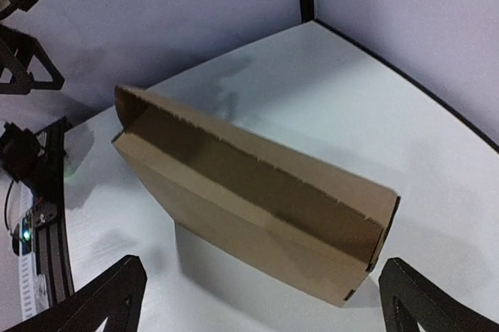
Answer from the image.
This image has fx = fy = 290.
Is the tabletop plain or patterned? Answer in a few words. Plain, with no pattern
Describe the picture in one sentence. An open, empty-looking brown cardboard box sits tilted on a white table, with dark gripper fingers at the bottom edge and black equipment on the left.
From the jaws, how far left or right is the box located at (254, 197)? It's 0.7 centimeters to the left.
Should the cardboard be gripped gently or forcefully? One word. Gently
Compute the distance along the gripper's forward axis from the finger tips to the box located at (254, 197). About 10.5 centimeters along the axis.
